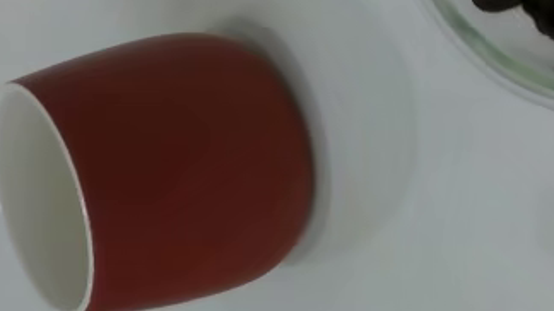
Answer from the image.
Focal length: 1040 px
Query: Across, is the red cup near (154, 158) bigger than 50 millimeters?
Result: yep
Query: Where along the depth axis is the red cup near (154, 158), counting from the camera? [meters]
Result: 0.315
